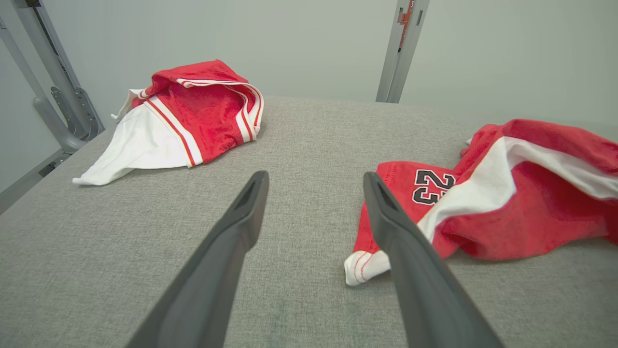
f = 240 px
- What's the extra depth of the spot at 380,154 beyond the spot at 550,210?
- About 9.0 cm
